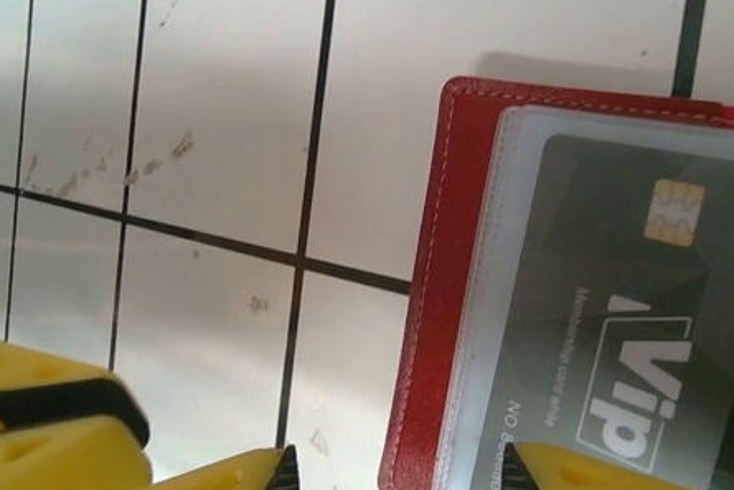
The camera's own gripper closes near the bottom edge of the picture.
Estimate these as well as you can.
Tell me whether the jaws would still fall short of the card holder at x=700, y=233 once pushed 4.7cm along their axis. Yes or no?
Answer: no
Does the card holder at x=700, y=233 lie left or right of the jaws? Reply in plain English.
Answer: Aligning the TCP with the card holder at x=700, y=233 requires a shift to the right.
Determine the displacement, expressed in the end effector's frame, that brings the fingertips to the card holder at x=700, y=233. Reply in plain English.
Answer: In the end effector's own frame, reaching the card holder at x=700, y=233 takes a move of 5.3cm right, 2.2cm up and 3.5cm forward.
